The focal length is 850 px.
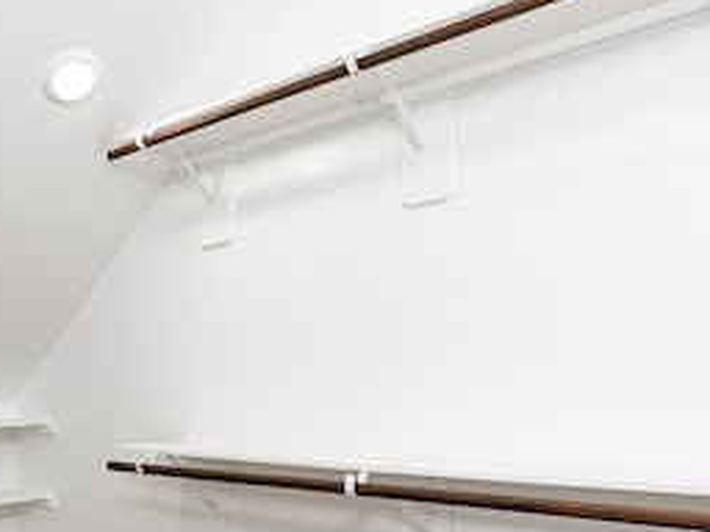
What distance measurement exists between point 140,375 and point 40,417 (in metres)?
0.60

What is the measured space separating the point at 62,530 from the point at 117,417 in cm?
53

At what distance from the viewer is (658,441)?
1672 mm

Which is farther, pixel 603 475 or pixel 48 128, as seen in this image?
pixel 48 128

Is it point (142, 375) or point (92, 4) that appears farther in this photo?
point (142, 375)

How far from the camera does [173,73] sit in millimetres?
2371

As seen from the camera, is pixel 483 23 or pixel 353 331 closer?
pixel 483 23

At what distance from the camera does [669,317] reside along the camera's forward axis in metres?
1.70

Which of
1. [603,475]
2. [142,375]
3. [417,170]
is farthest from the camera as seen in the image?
[142,375]

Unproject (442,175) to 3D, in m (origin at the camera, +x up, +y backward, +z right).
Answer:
(0.20, -2.02, 0.18)

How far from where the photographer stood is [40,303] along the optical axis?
8.85 ft

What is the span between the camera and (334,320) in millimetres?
2167

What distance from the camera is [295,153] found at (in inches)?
90.3

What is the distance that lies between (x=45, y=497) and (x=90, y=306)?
72cm

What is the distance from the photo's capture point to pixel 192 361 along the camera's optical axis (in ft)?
8.05

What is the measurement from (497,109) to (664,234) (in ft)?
1.50

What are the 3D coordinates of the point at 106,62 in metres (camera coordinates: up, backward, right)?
(0.53, -2.23, -0.66)

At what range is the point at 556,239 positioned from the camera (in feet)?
6.08

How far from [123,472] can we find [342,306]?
939 mm

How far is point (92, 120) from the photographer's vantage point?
2.33 metres

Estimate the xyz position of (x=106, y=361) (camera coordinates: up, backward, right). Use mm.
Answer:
(-315, -2706, -821)

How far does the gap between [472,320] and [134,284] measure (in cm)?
119

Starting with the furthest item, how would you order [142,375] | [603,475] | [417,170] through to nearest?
[142,375] → [417,170] → [603,475]
